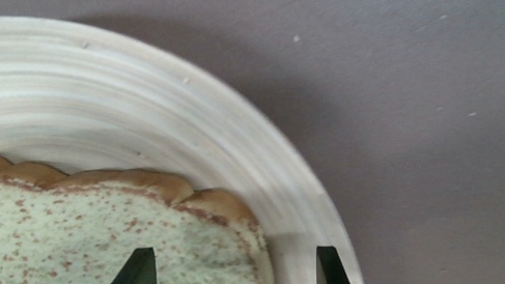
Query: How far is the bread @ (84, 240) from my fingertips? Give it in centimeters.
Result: 7.3
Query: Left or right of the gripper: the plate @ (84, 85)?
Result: left
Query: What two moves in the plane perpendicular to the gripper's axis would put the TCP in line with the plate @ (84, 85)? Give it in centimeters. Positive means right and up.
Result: [-6.2, 7.2]
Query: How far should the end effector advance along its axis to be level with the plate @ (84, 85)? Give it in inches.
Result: 0.4
